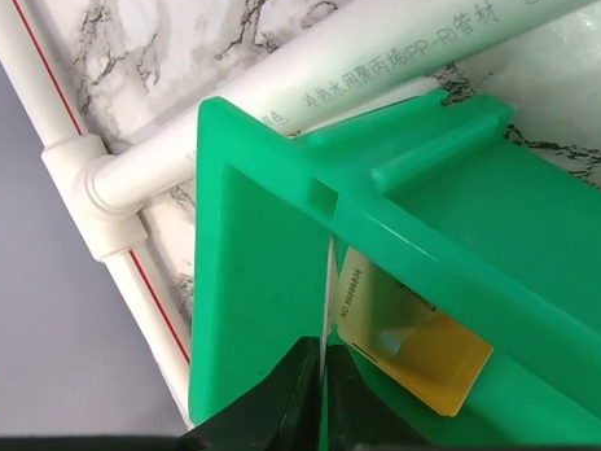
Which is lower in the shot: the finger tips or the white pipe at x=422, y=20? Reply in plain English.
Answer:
In the shot, the finger tips appear lower than the white pipe at x=422, y=20.
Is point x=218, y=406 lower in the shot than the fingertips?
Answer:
Yes.
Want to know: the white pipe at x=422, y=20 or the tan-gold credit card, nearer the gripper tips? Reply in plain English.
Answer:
Checking the white pipe at x=422, y=20 against the tan-gold credit card, the one nearer my gripper is the tan-gold credit card.
